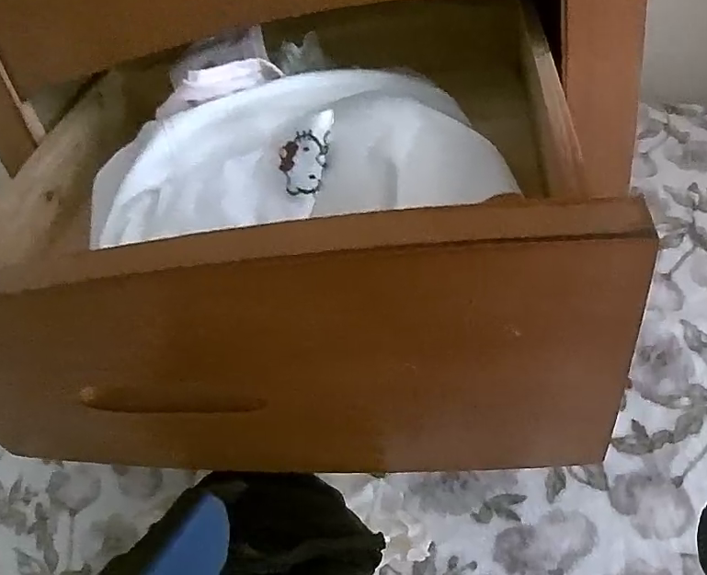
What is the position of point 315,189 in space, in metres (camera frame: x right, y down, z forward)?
(-0.021, -0.052, 0.297)

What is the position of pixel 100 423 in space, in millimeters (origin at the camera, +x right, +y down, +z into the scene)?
(-134, 67, 267)

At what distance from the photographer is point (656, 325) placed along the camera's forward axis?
412 mm

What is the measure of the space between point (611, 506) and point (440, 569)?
12.3cm

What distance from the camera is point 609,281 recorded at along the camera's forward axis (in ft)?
0.49

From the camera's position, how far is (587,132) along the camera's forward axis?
31.9 cm

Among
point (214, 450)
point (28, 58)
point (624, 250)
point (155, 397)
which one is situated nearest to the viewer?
point (624, 250)

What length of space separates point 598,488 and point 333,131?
287 mm

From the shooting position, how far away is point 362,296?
0.562 feet

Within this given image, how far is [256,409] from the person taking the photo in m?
0.23

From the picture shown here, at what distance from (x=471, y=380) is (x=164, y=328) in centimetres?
11.3

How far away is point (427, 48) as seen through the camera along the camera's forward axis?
405mm

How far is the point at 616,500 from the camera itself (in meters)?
0.33

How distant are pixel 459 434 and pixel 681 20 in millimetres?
622

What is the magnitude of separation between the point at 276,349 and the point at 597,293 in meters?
0.11

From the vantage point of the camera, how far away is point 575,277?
0.15 m

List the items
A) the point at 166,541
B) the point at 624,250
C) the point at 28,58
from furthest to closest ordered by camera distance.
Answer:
the point at 28,58 → the point at 624,250 → the point at 166,541

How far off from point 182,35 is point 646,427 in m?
0.41

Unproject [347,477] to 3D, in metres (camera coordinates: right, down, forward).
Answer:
(-0.007, 0.134, 0.388)

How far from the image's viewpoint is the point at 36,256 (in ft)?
1.20

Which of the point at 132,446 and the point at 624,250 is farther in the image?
the point at 132,446

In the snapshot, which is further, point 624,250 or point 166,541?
point 624,250

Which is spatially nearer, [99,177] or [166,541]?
[166,541]
